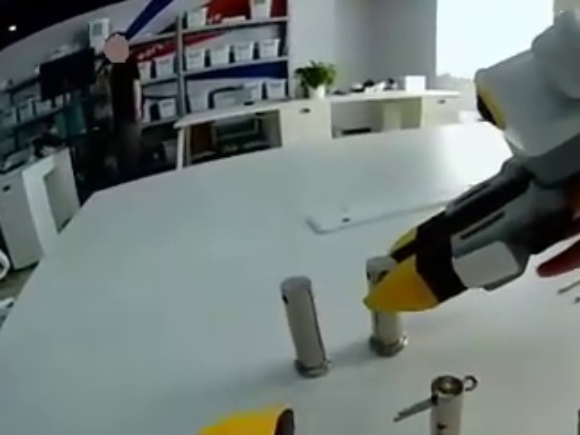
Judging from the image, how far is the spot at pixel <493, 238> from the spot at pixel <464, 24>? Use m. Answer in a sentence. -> The distance separating the spot at pixel <493, 238> and the spot at pixel <464, 24> is roughly 4.284 m.
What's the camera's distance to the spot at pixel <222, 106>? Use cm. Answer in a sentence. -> Along the camera's viewing axis, the spot at pixel <222, 106> is 432.8 cm out.
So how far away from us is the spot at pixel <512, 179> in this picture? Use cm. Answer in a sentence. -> The camera sees the spot at pixel <512, 179> at a depth of 19.1 cm.
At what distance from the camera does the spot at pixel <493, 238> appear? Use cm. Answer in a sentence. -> Measured from the camera, the spot at pixel <493, 238> is 16.2 cm away.
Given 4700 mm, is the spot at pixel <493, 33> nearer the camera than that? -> Yes.
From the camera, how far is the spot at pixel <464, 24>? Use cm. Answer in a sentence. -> From where the picture was taken, the spot at pixel <464, 24> is about 346.9 cm away.
